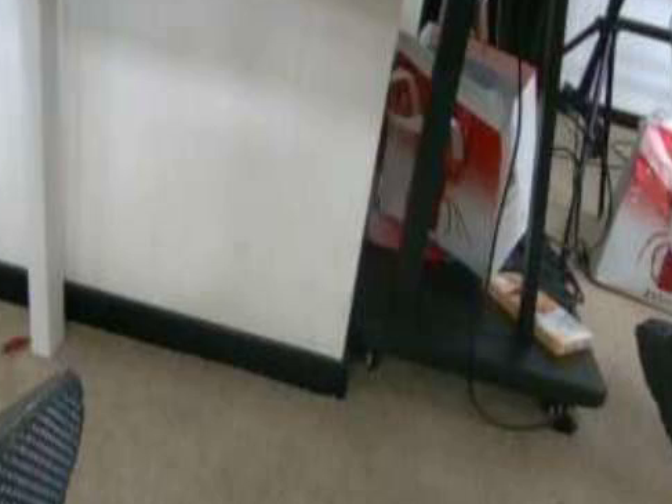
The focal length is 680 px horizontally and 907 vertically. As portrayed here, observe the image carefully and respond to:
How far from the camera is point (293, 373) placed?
3.331 ft

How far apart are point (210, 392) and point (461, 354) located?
0.393 m

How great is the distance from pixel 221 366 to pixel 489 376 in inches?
16.52

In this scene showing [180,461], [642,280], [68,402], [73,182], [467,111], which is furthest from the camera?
[642,280]

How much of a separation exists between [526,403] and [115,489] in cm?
68.2

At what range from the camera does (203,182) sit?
0.939 meters

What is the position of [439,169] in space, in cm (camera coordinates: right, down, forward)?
(15.9, -9.1, 103.5)

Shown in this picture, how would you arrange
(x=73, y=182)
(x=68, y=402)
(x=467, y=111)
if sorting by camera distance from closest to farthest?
(x=68, y=402) → (x=73, y=182) → (x=467, y=111)

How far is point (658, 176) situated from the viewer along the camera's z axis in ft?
4.901

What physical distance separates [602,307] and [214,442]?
98.3 centimetres

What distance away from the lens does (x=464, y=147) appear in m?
1.104

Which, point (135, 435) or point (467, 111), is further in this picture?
point (467, 111)

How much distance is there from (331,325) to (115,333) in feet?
1.087

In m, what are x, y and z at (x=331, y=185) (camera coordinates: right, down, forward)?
(-0.004, -0.065, 0.930)

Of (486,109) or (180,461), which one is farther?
(486,109)

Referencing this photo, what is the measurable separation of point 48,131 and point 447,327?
2.107ft

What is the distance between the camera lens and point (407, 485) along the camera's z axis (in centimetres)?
91.1

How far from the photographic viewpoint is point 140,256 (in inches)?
38.55

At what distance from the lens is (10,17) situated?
891 mm

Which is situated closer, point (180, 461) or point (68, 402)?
point (68, 402)

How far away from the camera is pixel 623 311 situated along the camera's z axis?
1.520m

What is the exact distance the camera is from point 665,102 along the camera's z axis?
9.411ft

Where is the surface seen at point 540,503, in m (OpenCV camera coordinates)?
(0.291, 0.268, 0.947)
